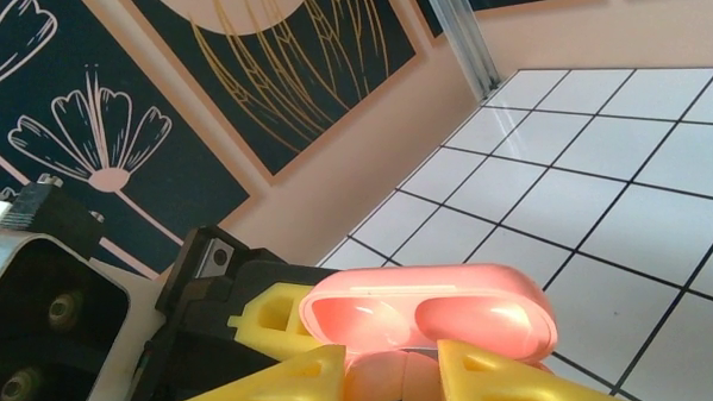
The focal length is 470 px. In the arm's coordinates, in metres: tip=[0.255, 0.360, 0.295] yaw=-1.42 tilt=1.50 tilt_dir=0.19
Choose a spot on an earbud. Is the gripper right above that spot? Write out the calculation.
Earbud: at (399, 394)
Where the gripper would land: (391, 368)
Error right in the image ~ 0.002 m
Error up in the image ~ -0.007 m
Image right, in the arm's axes = (cos(yaw), sin(yaw)) = (cos(-1.42), sin(-1.42)) = (0.150, -0.989)
Image up, in the arm's axes = (-sin(yaw), cos(yaw)) = (0.989, 0.150)
Move = error right * image right + error up * image up = 0.002 * (0.150, -0.989) + (-0.007) * (0.989, 0.150) = (-0.007, -0.003) m
Goal = tip + move = (0.255, 0.360) + (-0.007, -0.003) = (0.248, 0.357) m
Distance to move = sqrt((-0.007)**2 + (-0.003)**2) = 0.008 m
Lined up (within 0.02 m)? 0.008 < 0.02, so yes
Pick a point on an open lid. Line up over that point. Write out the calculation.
Open lid: at (429, 315)
Where the gripper would land: (391, 368)
Error right in the image ~ 0.008 m
Error up in the image ~ 0.013 m
Image right, in the arm's axes = (cos(yaw), sin(yaw)) = (cos(-1.42), sin(-1.42)) = (0.150, -0.989)
Image up, in the arm's axes = (-sin(yaw), cos(yaw)) = (0.989, 0.150)
Move = error right * image right + error up * image up = 0.008 * (0.150, -0.989) + 0.013 * (0.989, 0.150) = (0.014, -0.006) m
Goal = tip + move = (0.255, 0.360) + (0.014, -0.006) = (0.269, 0.354) m
Distance to move = sqrt(0.014**2 + (-0.006)**2) = 0.015 m
Already lined up (within 0.02 m)? 0.015 < 0.02, so yes
